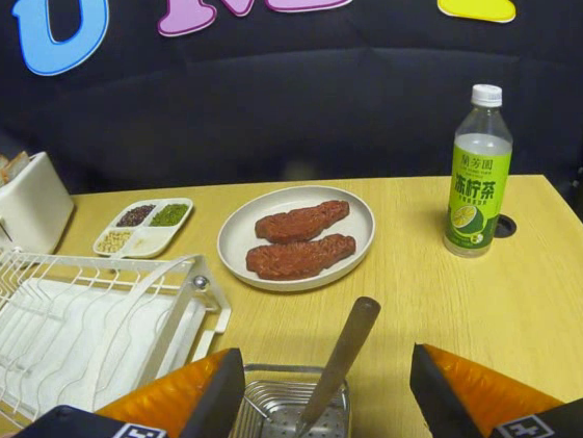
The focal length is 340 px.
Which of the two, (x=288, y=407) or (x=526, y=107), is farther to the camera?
(x=526, y=107)

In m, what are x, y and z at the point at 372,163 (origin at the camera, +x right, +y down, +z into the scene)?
(0.157, -0.124, 0.646)

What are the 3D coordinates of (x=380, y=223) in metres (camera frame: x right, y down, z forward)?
(0.113, 0.006, 0.423)

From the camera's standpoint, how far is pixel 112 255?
1.505 feet

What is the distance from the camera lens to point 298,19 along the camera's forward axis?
491 millimetres

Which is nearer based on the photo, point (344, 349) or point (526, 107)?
point (344, 349)

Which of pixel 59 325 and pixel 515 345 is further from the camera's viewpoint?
pixel 59 325

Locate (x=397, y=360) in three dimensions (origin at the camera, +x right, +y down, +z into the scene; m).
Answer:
(0.088, 0.140, 0.259)

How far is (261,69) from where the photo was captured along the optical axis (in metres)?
0.554

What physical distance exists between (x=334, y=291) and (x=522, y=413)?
27.8cm

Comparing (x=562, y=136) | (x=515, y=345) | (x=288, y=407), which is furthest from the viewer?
(x=562, y=136)

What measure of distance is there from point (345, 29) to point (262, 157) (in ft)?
1.054

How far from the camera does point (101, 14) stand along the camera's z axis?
1.581ft

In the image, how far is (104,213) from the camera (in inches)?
24.26

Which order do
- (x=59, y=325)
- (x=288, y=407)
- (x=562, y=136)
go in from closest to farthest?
(x=288, y=407)
(x=59, y=325)
(x=562, y=136)

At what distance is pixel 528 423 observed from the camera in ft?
0.187

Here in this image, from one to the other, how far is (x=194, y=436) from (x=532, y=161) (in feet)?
2.599

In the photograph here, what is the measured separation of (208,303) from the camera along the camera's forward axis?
0.338 metres

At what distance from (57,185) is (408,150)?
2.403ft

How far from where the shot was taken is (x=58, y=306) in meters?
0.391

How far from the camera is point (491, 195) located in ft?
0.941

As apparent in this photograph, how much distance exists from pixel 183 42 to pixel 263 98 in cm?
20.4

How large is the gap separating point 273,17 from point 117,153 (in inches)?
18.52
